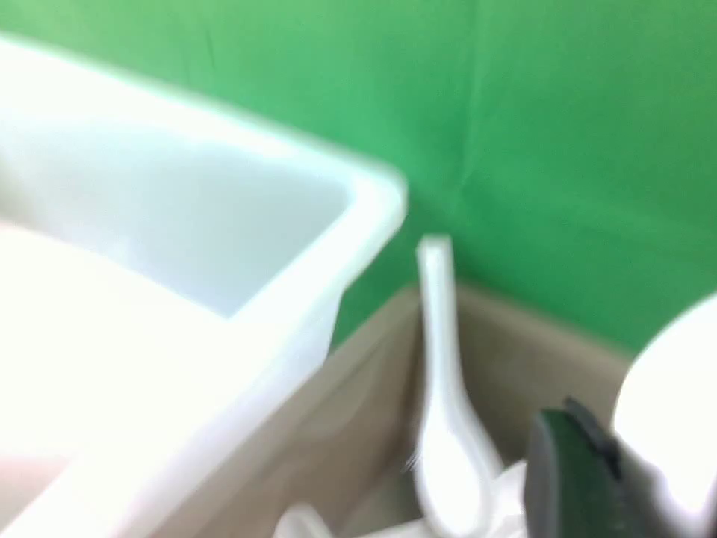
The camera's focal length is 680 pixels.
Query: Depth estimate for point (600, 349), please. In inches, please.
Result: 14.3 inches
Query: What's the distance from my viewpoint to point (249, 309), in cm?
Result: 29.6 centimetres
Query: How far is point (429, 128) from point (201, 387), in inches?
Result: 7.2 inches
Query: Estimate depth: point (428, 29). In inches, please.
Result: 13.0 inches
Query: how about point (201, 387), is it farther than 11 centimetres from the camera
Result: yes
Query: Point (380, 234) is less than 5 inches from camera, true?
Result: no
